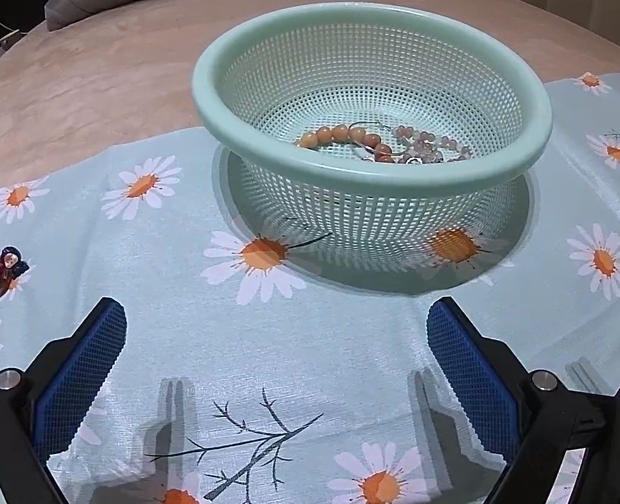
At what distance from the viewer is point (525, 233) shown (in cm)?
20.1

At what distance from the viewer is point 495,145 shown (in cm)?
21.9

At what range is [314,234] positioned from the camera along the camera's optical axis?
0.690 ft

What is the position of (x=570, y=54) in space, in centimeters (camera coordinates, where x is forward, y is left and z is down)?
(38.9, -38.6, -26.0)

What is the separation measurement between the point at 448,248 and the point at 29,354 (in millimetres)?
237

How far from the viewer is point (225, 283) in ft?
0.605

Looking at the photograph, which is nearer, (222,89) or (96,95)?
(222,89)

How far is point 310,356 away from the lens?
162mm

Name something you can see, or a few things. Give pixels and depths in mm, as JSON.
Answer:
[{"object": "pale blue daisy cloth", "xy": [178, 262], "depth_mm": 191}, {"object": "mint basket", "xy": [535, 104], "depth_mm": 165}, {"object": "tan bed", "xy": [81, 92], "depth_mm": 375}]

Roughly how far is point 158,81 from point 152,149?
165 mm

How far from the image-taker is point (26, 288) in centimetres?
18.7

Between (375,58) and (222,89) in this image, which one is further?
(375,58)

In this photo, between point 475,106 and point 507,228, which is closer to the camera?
point 507,228

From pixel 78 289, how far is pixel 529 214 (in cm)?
27.1

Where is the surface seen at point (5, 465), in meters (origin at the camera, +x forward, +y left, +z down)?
(0.041, 0.050, 0.040)

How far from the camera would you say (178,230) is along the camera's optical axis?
0.670 feet

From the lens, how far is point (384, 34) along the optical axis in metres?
0.258

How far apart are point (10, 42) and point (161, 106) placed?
1.382 meters
